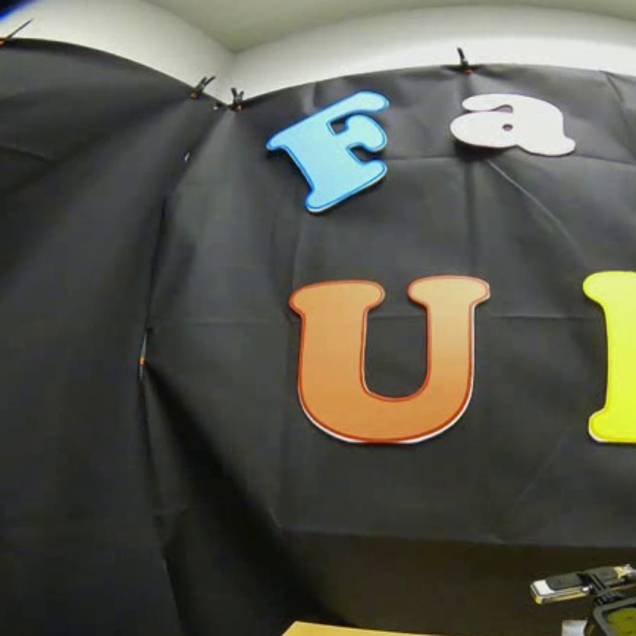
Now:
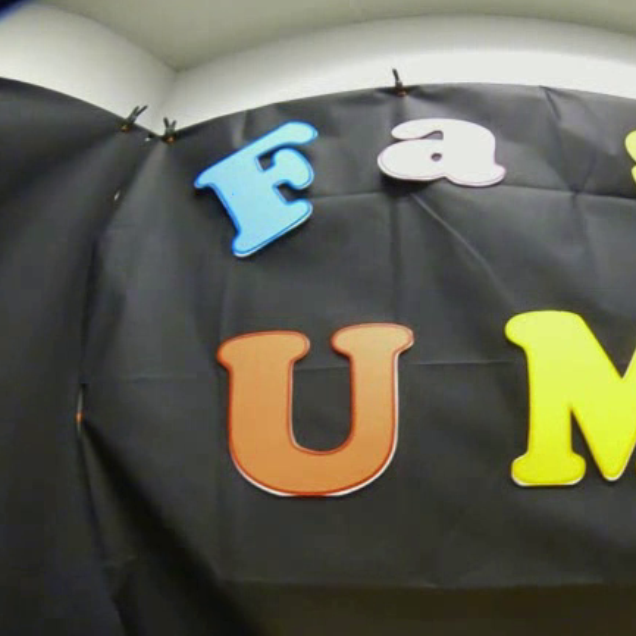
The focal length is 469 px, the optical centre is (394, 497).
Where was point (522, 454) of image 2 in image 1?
[599, 409]
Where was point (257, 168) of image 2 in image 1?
[330, 132]
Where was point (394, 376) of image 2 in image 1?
[470, 327]
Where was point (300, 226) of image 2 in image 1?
[375, 185]
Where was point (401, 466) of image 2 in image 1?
[475, 416]
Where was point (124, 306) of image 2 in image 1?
[193, 255]
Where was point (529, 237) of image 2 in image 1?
[602, 203]
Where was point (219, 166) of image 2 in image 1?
[291, 130]
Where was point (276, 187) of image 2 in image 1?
[350, 149]
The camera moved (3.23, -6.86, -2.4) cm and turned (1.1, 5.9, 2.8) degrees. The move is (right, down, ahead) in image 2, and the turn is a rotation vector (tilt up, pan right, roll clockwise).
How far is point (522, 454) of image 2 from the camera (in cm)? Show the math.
Match in image 1: (599, 409)
Lens distortion: too large to triangulate
Depth ≈ 65.6 cm
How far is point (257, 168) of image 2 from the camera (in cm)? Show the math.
Match in image 1: (330, 132)
Lens distortion: too large to triangulate
Depth ≈ 66.6 cm
